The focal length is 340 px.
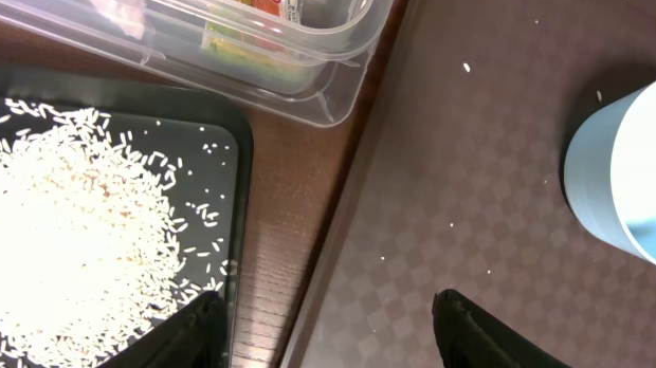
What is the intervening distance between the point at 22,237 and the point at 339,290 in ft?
0.574

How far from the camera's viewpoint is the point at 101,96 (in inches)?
7.27

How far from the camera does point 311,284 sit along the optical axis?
0.682 feet

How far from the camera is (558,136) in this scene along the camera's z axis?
238 mm

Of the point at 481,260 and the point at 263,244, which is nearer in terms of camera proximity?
the point at 263,244

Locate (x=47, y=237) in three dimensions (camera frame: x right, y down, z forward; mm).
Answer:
(-150, 28, 181)

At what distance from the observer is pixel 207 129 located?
0.197 m

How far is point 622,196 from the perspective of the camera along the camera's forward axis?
24.3 centimetres

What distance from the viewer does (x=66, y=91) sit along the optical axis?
0.597 feet

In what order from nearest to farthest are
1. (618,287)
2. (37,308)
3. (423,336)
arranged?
(37,308) < (423,336) < (618,287)

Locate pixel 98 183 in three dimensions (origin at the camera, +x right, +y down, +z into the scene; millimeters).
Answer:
(-125, 0, 185)

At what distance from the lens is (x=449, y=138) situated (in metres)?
0.223

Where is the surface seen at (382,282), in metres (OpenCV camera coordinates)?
(0.034, 0.062, 0.215)

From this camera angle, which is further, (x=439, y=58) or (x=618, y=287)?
(x=618, y=287)

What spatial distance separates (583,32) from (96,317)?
0.361m

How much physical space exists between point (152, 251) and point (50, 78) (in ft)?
0.345

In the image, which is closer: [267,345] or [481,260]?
[267,345]

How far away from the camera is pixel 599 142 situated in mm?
208

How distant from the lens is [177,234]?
0.634 ft

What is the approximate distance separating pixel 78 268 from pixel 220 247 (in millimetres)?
75

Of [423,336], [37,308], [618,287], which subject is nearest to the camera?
[37,308]

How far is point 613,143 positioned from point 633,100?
2.8 centimetres

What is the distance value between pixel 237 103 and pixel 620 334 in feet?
1.025
